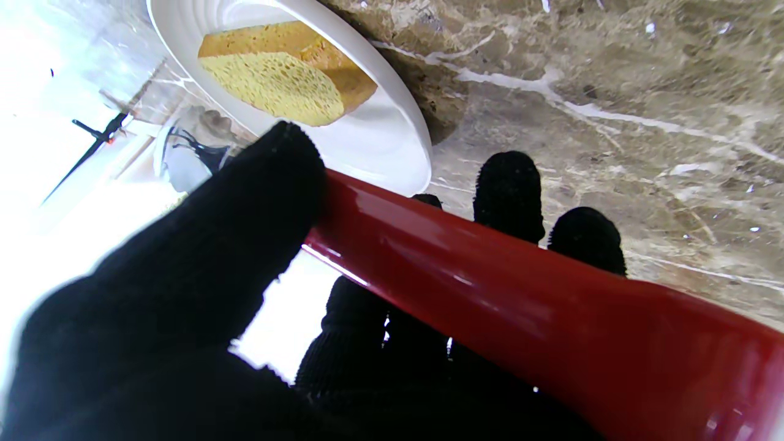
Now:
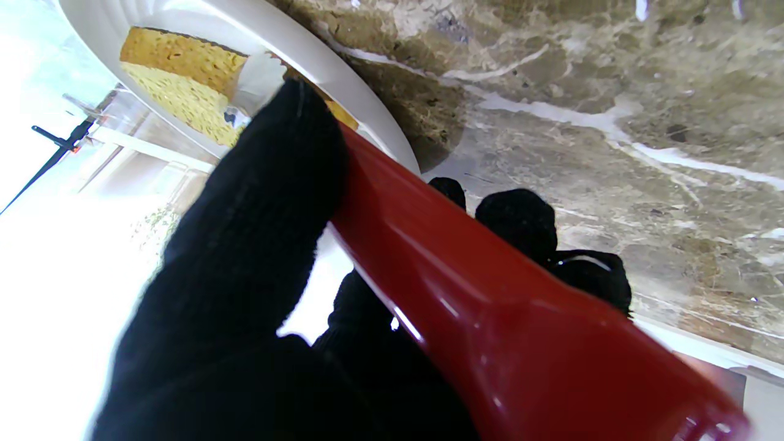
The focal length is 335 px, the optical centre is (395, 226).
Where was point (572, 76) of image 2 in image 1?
[514, 52]
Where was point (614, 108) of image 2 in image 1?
[545, 75]
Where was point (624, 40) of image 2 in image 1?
[540, 26]
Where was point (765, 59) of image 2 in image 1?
[626, 34]
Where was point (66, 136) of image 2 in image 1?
[102, 129]
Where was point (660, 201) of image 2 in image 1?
[594, 150]
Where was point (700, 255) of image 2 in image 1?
[635, 197]
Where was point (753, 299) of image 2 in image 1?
[685, 236]
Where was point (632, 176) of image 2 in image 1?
[570, 130]
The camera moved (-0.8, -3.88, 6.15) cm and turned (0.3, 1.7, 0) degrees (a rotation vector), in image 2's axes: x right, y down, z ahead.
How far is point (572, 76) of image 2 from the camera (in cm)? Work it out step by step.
Match in image 1: (514, 52)
Lens distortion: small
Corrected for the turn = (514, 52) rotated by (-0.3, -1.7, 0) degrees = (503, 56)
Disparity in x = 503 - 572 = -69 px
Pixels from centre = 503 - 395 = 108 px
Depth = (focal length * move right - pixels from centre * move ahead) / disparity = (335 * (-0.8) - 108 * 6.15) / (-69) = (-268 - 664.2) / (-69) = -932.2 / (-69) = 13.5 cm
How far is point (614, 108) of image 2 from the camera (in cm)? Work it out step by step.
Match in image 1: (545, 75)
Lens distortion: small
Corrected for the turn = (545, 75) rotated by (-0.3, -1.7, 0) degrees = (533, 79)
Disparity in x = 533 - 614 = -81 px
Pixels from centre = 533 - 395 = 138 px
Depth = (focal length * move right - pixels from centre * move ahead) / disparity = (335 * (-0.8) - 138 * 6.15) / (-81) = (-268 - 848.7) / (-81) = -1116.7 / (-81) = 13.8 cm
